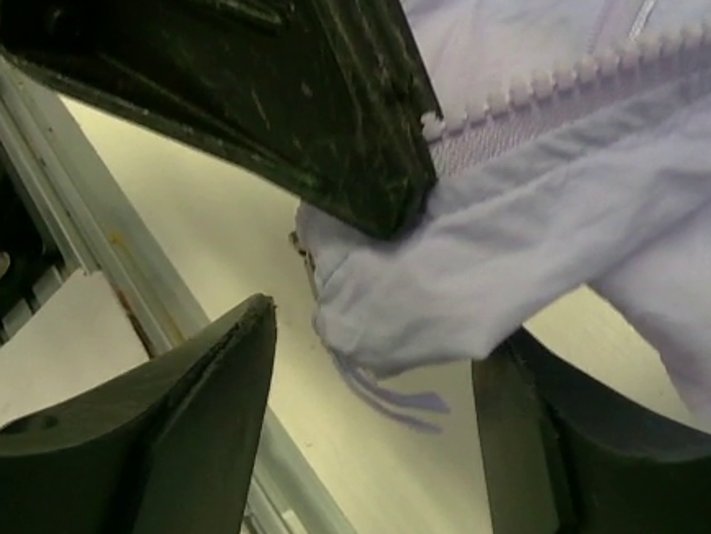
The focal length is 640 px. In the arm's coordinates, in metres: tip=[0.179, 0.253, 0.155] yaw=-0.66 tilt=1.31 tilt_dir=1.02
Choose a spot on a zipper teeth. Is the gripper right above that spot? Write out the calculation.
Zipper teeth: at (615, 74)
Spot straight below the gripper: (516, 401)
Offset right in the picture ≈ 0.061 m
Offset up in the picture ≈ 0.017 m
Picture right, in the arm's axes = (cos(yaw), sin(yaw)) = (cos(-0.66), sin(-0.66)) = (0.790, -0.613)
Picture up, in the arm's axes = (-sin(yaw), cos(yaw)) = (0.613, 0.790)
Move = offset right · picture right + offset up · picture up = 0.061 · (0.790, -0.613) + 0.017 · (0.613, 0.790) = (0.059, -0.024) m
Target = tip + move = (0.179, 0.253) + (0.059, -0.024) = (0.238, 0.229) m
Distance to move = √(0.059² + (-0.024)²) = 0.064 m
Lined up (within 0.02 m)? 0.064 ≥ 0.02, so no
